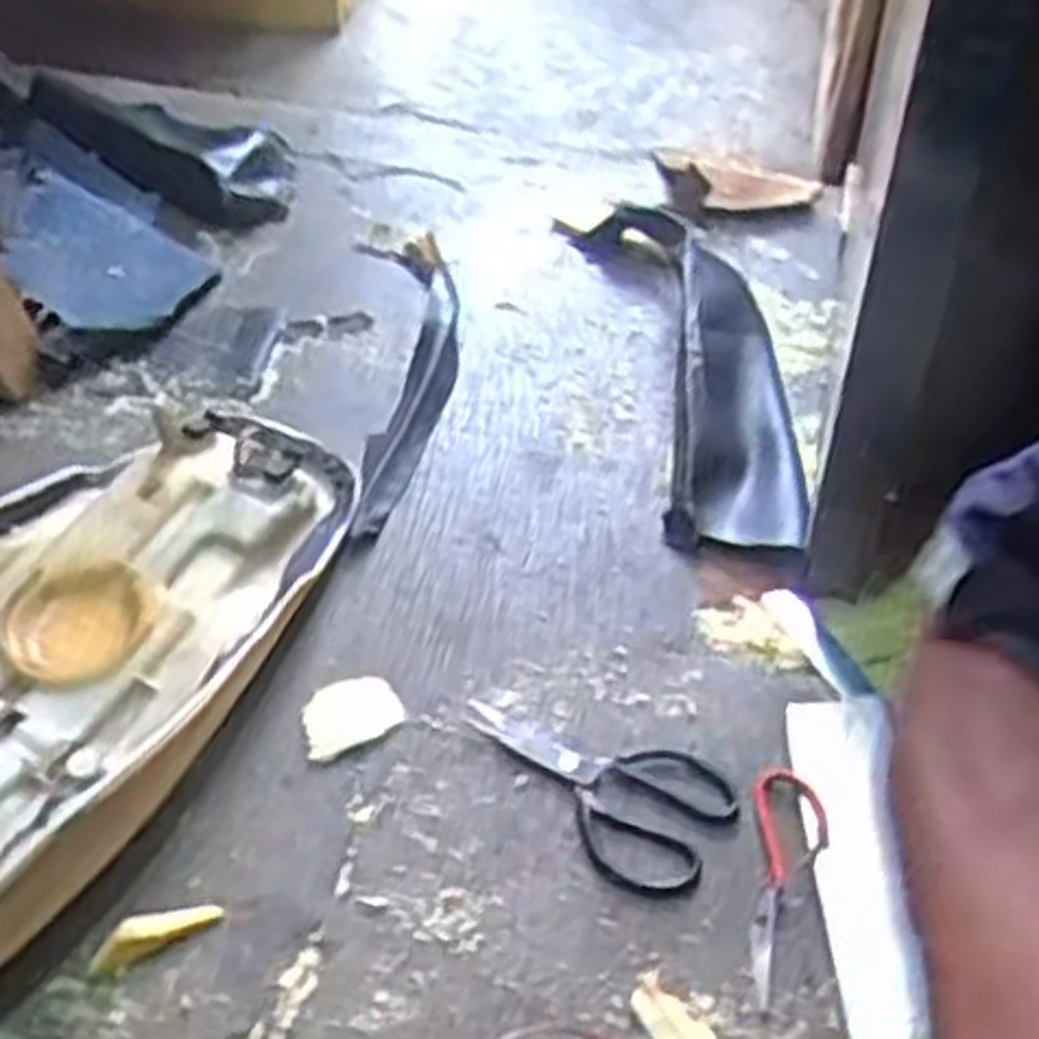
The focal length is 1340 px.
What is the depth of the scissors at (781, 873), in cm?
89.4
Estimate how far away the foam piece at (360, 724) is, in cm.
96.9
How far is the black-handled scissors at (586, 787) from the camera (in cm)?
95.0
